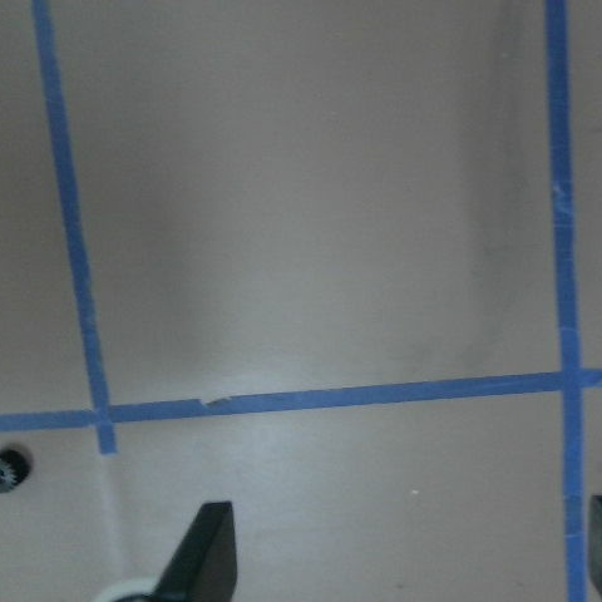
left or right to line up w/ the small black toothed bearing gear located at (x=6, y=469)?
Left
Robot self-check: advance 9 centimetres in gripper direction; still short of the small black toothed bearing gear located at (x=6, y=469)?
Yep
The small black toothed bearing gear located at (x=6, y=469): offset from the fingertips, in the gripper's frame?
Left by 20.8 centimetres, then down by 5.2 centimetres, then forward by 15.2 centimetres
